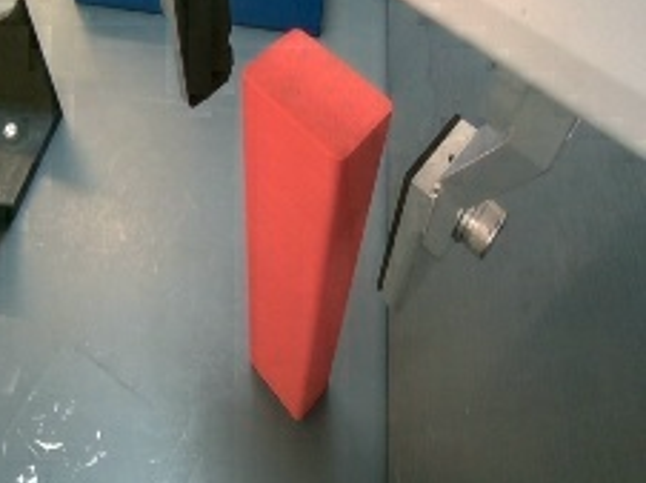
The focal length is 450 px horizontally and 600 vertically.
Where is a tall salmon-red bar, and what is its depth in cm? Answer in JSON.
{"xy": [315, 130], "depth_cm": 12.3}
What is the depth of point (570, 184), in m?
0.204
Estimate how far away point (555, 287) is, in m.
0.192
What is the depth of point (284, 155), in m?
0.136
